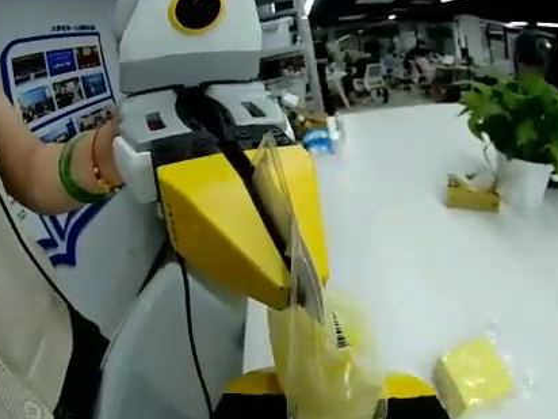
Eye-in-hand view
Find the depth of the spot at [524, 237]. It's roughly 419 millimeters from the lens.
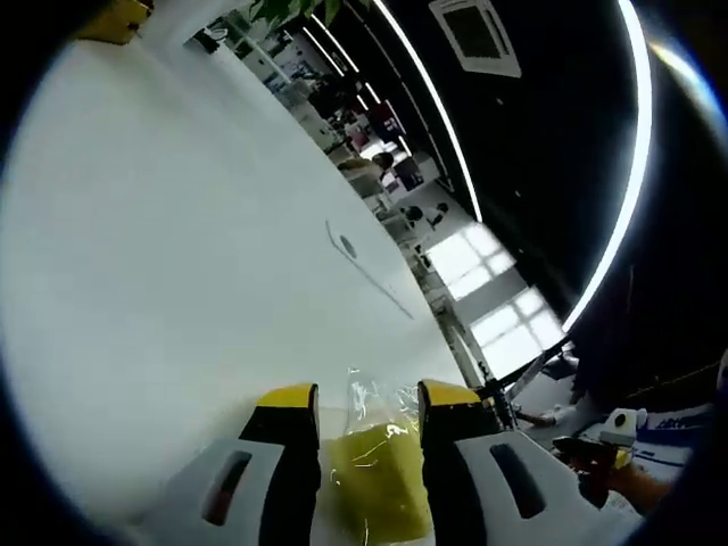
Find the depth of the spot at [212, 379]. It's roughly 76 millimeters from the lens.
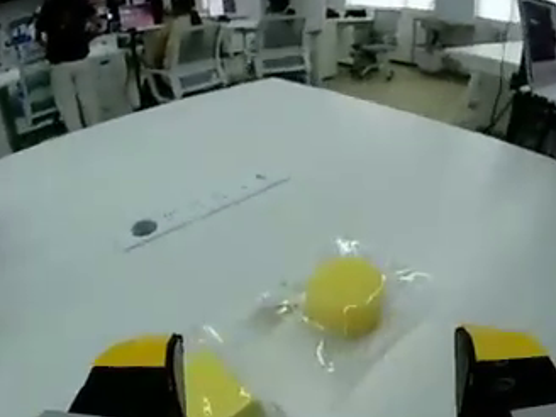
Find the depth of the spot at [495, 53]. It's roughly 1866 millimeters from the lens.
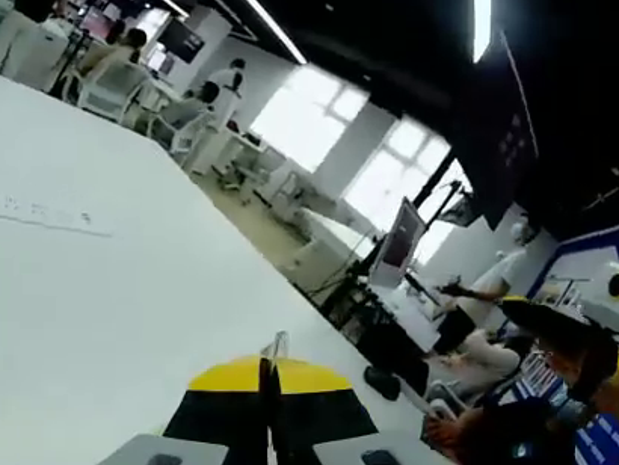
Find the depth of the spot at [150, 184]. It's roughly 667 millimeters from the lens.
